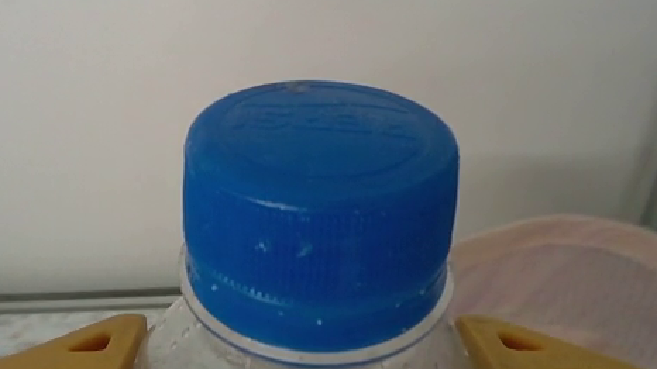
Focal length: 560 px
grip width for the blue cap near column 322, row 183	36 millimetres
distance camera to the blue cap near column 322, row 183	66 millimetres
